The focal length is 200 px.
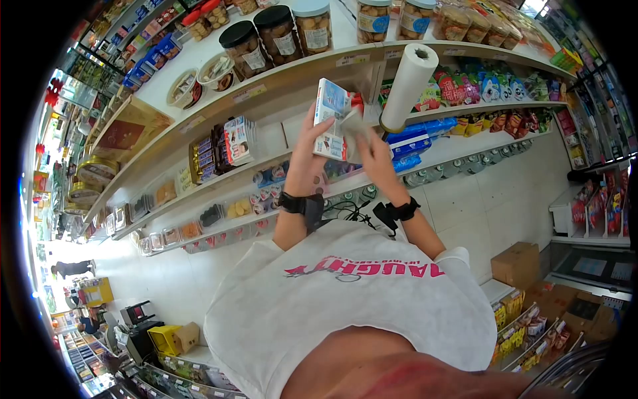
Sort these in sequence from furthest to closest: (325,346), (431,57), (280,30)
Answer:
(280,30) > (431,57) > (325,346)

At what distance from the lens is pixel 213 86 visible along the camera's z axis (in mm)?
451

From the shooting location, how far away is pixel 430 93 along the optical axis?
2.277ft

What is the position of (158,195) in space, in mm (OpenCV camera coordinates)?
(-918, -44, 776)

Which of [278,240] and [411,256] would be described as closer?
[411,256]

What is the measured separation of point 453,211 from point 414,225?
4.633 ft

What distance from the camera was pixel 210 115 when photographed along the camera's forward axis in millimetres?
501

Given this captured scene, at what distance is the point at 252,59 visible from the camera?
393mm

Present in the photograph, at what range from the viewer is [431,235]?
1.390ft

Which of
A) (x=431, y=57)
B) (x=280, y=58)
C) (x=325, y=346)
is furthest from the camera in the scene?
(x=280, y=58)

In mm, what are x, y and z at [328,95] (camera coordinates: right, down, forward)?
(-10, -211, 356)

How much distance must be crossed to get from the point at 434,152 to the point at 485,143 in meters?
0.495

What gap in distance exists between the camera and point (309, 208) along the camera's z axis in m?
0.386

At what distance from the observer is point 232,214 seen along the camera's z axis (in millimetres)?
1134

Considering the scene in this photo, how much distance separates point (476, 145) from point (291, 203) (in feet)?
4.582

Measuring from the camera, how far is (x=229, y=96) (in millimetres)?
476

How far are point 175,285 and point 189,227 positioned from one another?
1515 mm

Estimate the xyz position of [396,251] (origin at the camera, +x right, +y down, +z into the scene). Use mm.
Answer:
(123, 93, 380)

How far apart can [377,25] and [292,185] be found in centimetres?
48.4

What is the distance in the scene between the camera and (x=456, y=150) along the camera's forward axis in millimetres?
1162

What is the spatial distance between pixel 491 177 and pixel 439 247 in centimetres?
160.4

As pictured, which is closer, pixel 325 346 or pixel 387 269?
pixel 325 346
